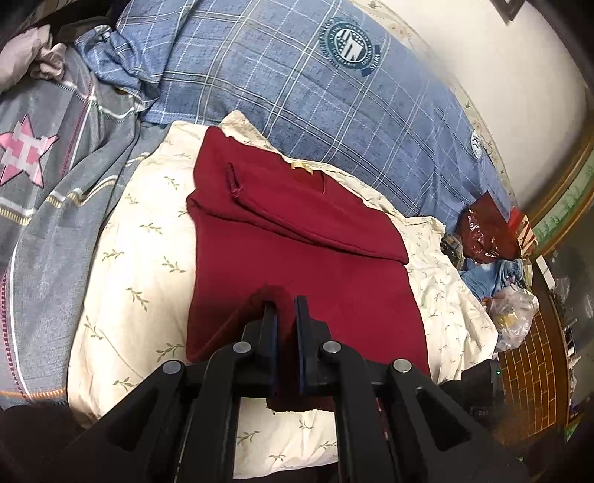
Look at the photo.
So how far away from us is the point at (426, 273) in this picture? About 45.8 cm.
Pick the farther one: the point at (316, 132) or the point at (250, 184). The point at (316, 132).
how about the point at (296, 265), is it farther than 52 cm from the camera
(Y/N) N.
Estimate how far from the lens the point at (134, 286) is. About 16.6 cm.
distance from camera to the point at (336, 213)? About 35.6 cm.
Along the viewing direction, how far away is the point at (170, 139)? About 31.9 cm.
